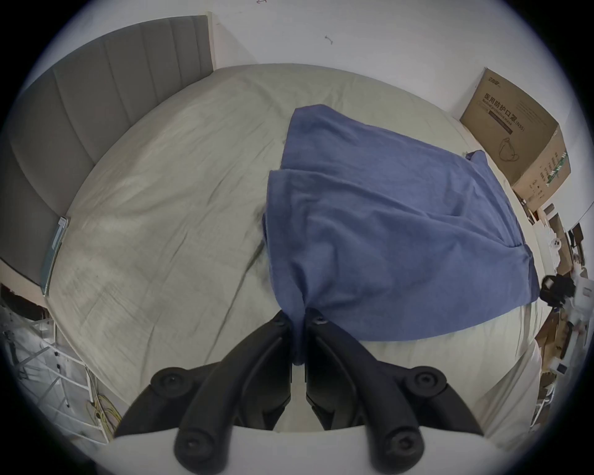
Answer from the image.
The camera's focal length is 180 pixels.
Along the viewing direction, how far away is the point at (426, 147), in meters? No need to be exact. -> roughly 0.26 m
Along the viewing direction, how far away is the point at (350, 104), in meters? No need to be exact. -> roughly 0.32 m
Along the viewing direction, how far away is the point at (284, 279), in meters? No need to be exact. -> roughly 0.13 m
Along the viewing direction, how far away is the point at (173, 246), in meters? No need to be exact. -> roughly 0.14 m
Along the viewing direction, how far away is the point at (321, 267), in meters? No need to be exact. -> roughly 0.14 m
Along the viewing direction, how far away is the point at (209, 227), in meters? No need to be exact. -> roughly 0.15 m
